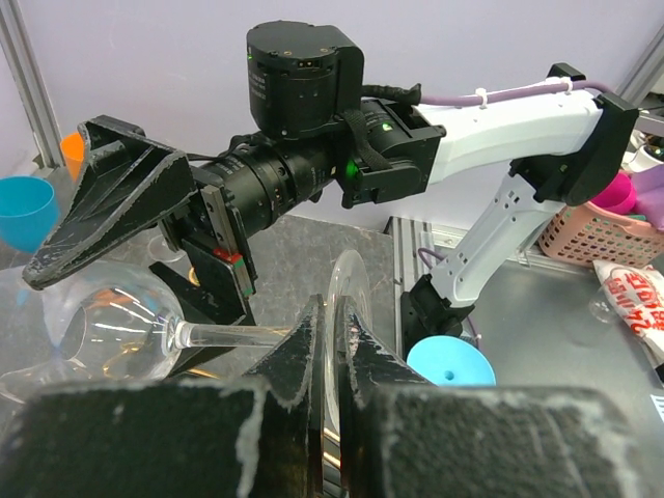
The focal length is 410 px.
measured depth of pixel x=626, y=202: 0.828 m.
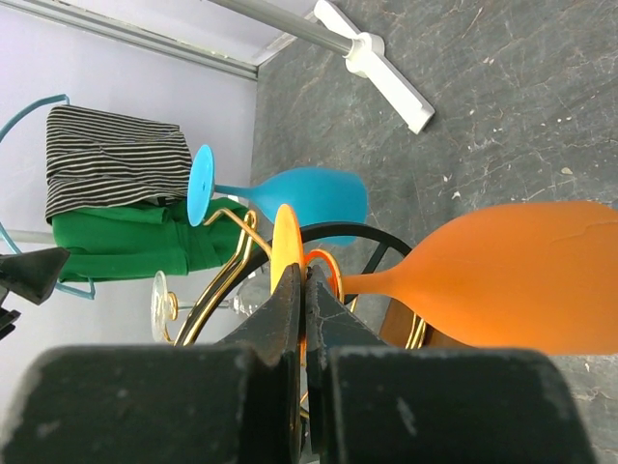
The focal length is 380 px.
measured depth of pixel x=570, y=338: 0.163 m.
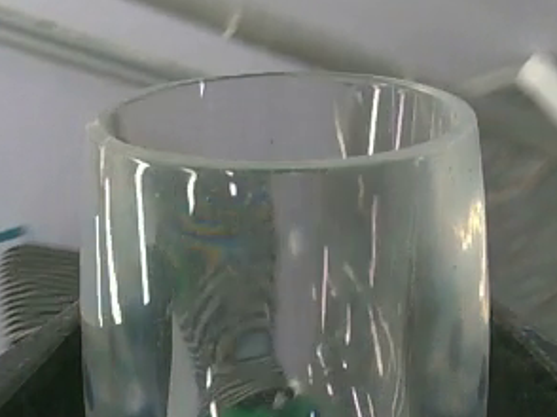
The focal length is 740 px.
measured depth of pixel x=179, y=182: 0.091 m.
